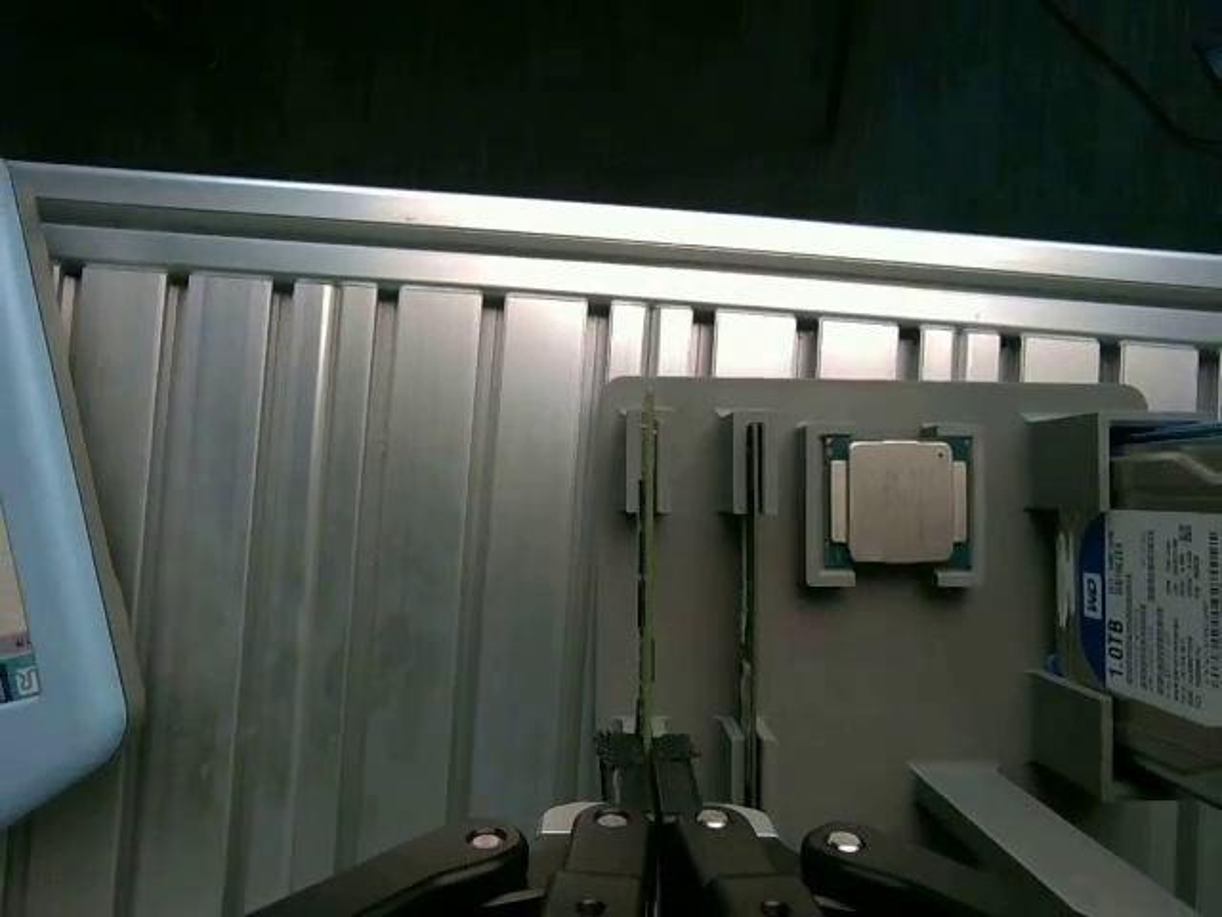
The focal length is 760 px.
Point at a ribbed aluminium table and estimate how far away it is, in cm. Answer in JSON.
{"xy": [346, 575], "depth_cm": 28.0}
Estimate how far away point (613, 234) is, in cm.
28.4
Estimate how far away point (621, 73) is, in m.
1.132
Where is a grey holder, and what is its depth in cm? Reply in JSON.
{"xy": [896, 688], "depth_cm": 27.2}
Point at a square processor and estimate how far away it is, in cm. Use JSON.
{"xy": [900, 501], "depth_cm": 26.2}
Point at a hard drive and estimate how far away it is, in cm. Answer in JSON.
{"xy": [1154, 610], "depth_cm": 22.3}
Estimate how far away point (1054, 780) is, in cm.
27.3
